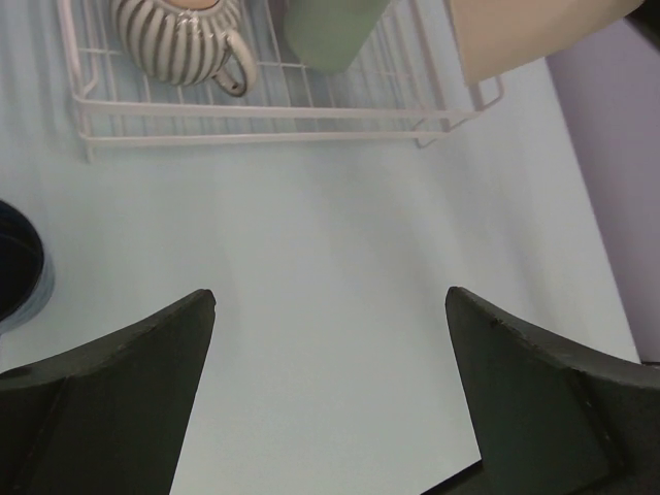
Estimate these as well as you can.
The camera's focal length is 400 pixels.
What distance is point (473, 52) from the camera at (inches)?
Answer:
Around 10.0 inches.
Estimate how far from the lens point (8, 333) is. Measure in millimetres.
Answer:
Around 299 millimetres.
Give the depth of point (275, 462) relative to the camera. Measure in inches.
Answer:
Around 14.5 inches.
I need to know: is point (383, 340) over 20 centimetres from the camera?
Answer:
Yes.
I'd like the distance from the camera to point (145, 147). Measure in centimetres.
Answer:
Around 37.5 centimetres.
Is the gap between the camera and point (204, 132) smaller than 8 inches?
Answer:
No.
